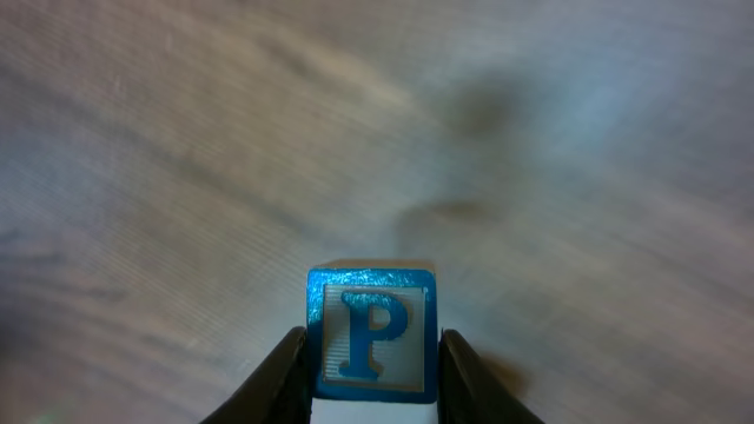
the blue-bordered block depth (from camera) (inches)	3
